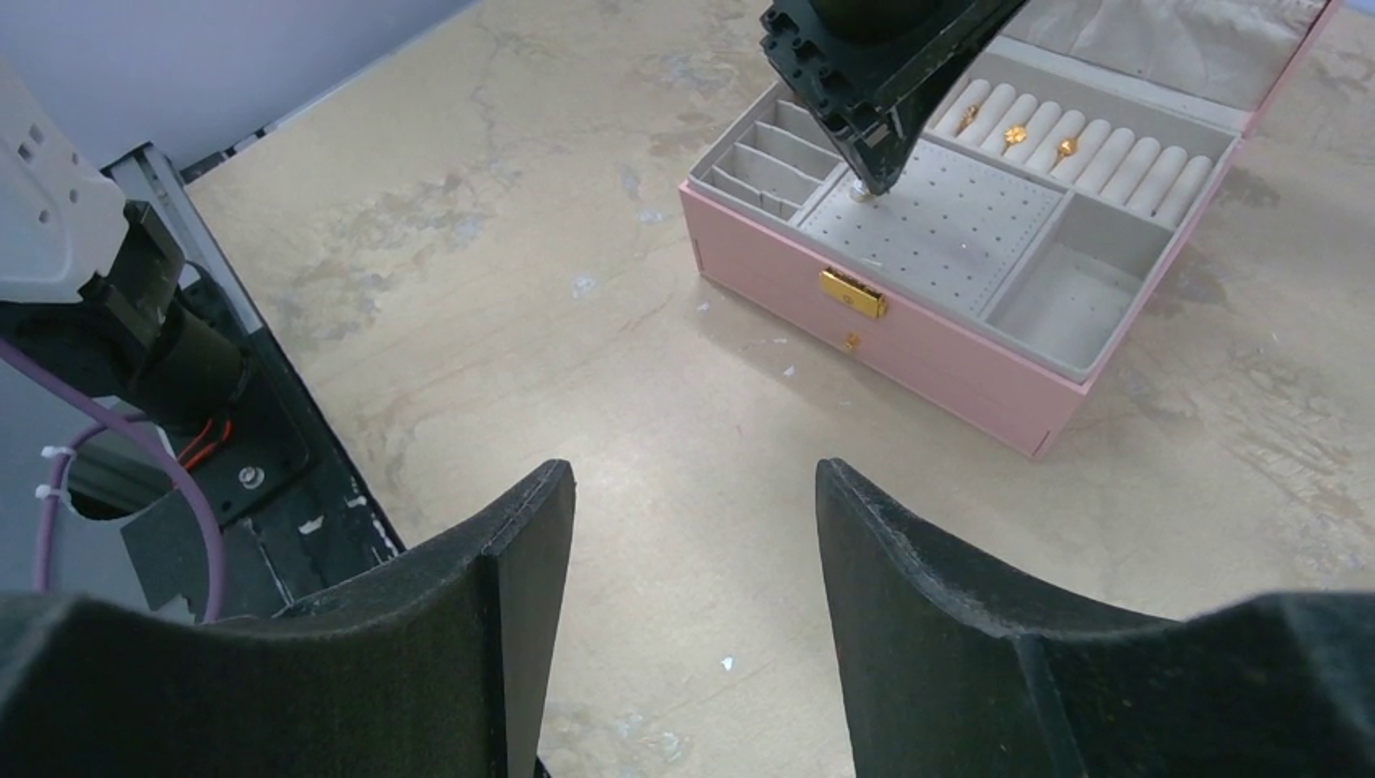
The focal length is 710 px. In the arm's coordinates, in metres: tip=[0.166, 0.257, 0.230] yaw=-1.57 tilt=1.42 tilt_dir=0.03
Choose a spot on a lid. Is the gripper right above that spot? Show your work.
Lid: at (1210, 49)
Going straight down, the gripper lands at: (769, 658)
Gap right in the picture ≈ 0.235 m
Gap up in the picture ≈ 0.260 m
Picture right, in the arm's axes = (cos(yaw), sin(yaw)) = (cos(-1.57), sin(-1.57)) = (0.001, -1.000)
Picture up, in the arm's axes = (-sin(yaw), cos(yaw)) = (1.000, 0.001)
Move = gap right × picture right + gap up × picture up = 0.235 × (0.001, -1.000) + 0.260 × (1.000, 0.001) = (0.260, -0.235) m
Goal = tip + move = (0.166, 0.257) + (0.260, -0.235) = (0.426, 0.022) m
Distance to move = √(0.260² + (-0.235)²) = 0.350 m
Lined up (within 0.02 m)? 0.350 ≥ 0.02, so no
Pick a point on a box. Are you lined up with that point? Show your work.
Box: at (976, 279)
Going straight down, the gripper lands at: (769, 658)
Gap right in the picture ≈ 0.110 m
Gap up in the picture ≈ 0.155 m
Picture right, in the arm's axes = (cos(yaw), sin(yaw)) = (cos(-1.57), sin(-1.57)) = (0.001, -1.000)
Picture up, in the arm's axes = (-sin(yaw), cos(yaw)) = (1.000, 0.001)
Move = gap right × picture right + gap up × picture up = 0.110 × (0.001, -1.000) + 0.155 × (1.000, 0.001) = (0.155, -0.110) m
Goal = tip + move = (0.166, 0.257) + (0.155, -0.110) = (0.321, 0.147) m
Distance to move = √(0.155² + (-0.110)²) = 0.190 m
Lined up (within 0.02 m)? 0.190 ≥ 0.02, so no
